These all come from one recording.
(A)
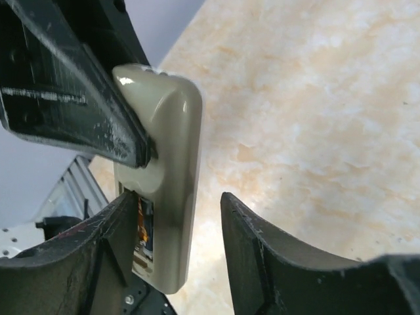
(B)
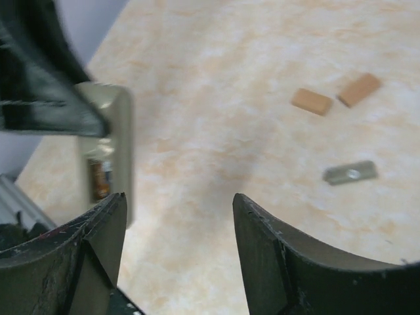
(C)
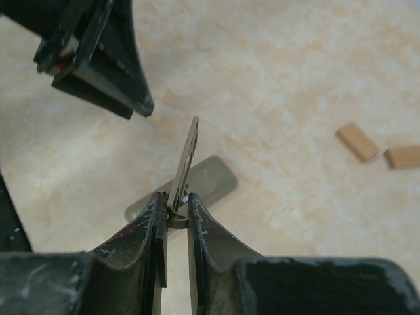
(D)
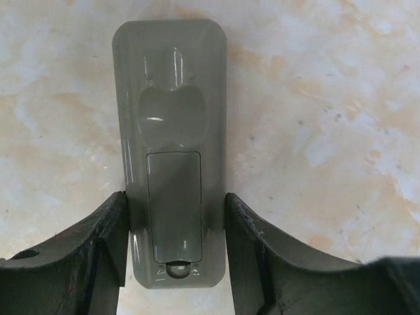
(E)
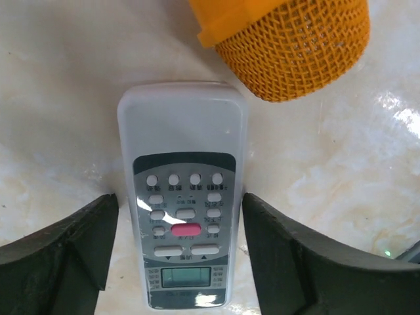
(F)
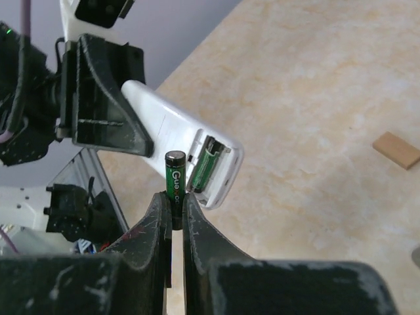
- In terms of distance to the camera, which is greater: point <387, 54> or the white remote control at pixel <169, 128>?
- point <387, 54>
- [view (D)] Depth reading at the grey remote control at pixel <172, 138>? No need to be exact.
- 122mm
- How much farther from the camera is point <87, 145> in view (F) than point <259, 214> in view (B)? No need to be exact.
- 134mm
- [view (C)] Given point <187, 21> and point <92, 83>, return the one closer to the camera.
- point <92, 83>
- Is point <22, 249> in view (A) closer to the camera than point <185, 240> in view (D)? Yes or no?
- no
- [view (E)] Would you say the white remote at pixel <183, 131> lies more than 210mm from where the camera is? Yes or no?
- no
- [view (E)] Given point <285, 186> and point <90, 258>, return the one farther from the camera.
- point <285, 186>
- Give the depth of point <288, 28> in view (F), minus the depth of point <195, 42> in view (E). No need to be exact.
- 478mm
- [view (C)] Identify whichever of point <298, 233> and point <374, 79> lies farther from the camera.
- point <374, 79>
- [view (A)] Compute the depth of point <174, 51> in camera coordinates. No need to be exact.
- 616mm
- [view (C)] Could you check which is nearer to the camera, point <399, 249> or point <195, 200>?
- point <195, 200>
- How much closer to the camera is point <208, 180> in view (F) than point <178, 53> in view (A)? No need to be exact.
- 412mm
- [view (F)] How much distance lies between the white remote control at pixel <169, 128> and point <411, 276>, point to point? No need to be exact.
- 311mm
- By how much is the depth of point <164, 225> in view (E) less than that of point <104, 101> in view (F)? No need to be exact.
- 108mm
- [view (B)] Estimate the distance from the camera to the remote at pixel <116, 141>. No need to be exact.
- 215mm
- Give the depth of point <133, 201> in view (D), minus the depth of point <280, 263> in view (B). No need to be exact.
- 54mm
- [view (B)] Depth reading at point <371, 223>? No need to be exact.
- 363mm
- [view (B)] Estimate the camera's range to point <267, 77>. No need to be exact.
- 482mm
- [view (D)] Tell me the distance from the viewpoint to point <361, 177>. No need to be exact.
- 163mm
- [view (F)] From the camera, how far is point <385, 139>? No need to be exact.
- 392mm
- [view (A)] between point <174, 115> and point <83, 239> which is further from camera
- point <174, 115>
